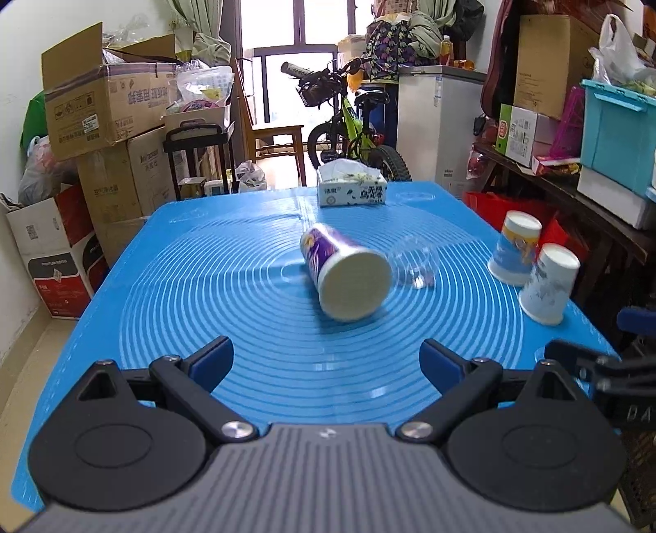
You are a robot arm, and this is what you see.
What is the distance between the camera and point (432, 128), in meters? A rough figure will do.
1.40 m.
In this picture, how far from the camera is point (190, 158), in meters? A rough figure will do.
1.10 m.
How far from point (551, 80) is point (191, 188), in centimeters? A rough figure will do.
132 cm.
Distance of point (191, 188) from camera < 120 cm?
Yes.
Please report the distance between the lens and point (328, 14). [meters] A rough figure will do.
2.30 m.
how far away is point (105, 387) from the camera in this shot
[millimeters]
74 mm.
